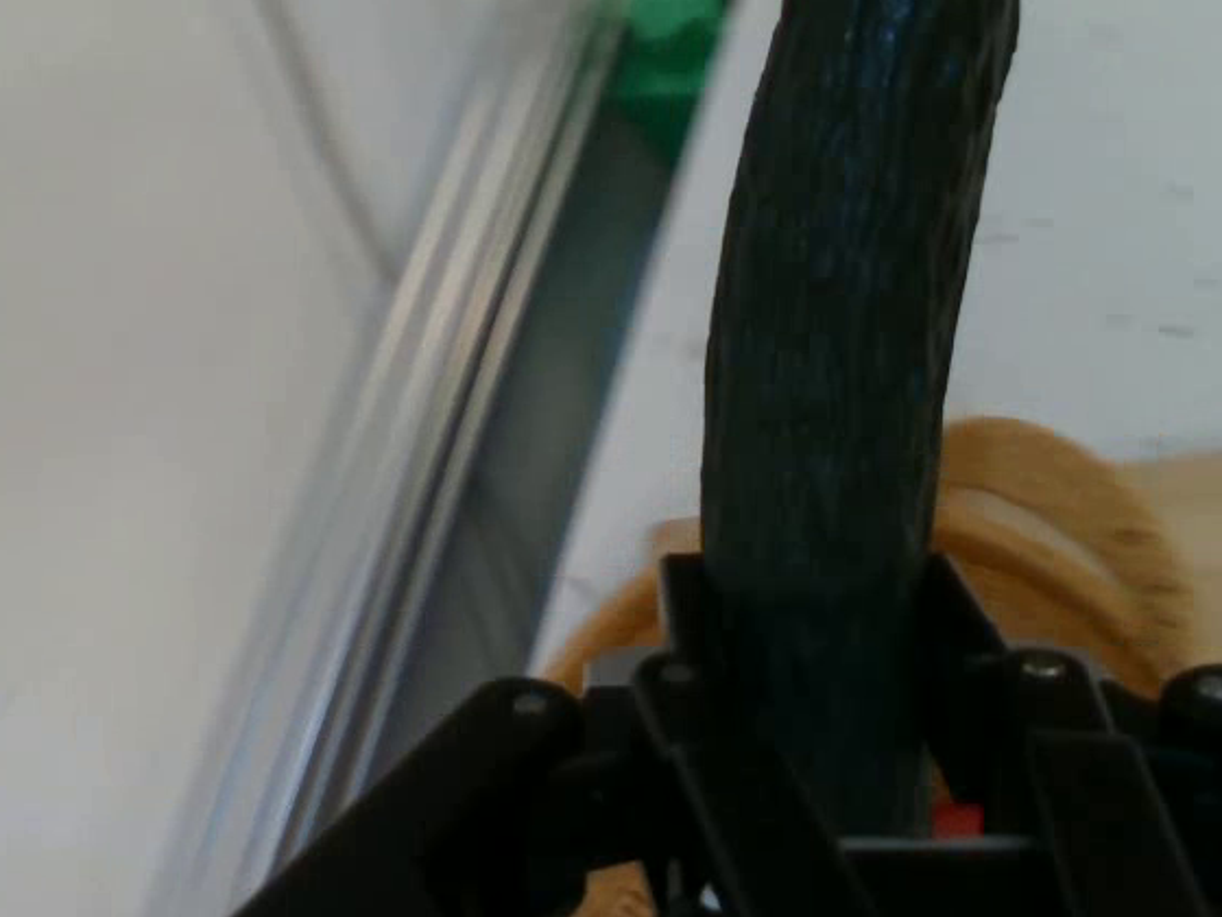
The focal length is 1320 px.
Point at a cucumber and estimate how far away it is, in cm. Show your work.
Location: (863, 356)
Opposite edges: (710, 326), (950, 357)
Size in pixels = √((950 - 710)² + (357 - 326)²) = 242 px
Actual size ≈ 2.9 cm
Distance from the camera = focal length × actual size / size in pixels = 1320 × 2.9 / 242 = 15.8 cm
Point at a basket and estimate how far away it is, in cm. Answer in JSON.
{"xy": [1070, 531], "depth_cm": 39.9}
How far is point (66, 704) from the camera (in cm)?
64.0
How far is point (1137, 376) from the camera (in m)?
0.538
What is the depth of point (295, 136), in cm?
74.4
